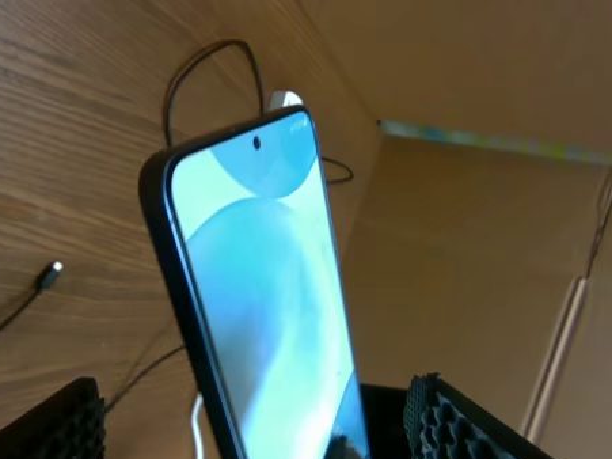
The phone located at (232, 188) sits 1.9 in from the gripper's fingertips.
